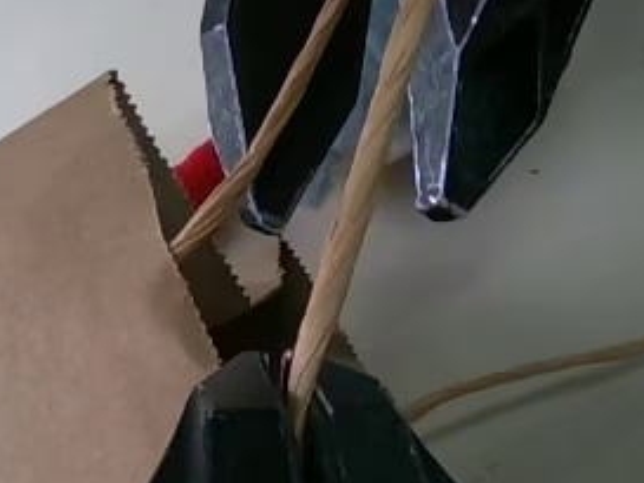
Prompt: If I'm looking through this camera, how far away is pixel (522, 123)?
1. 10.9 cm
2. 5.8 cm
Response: 1

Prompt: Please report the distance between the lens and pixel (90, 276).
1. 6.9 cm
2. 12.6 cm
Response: 2

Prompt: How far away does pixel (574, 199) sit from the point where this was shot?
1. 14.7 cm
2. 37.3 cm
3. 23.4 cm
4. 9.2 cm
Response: 3

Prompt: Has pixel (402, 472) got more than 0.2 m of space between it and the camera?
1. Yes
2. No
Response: 2

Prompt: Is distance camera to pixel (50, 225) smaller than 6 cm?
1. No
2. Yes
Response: 1

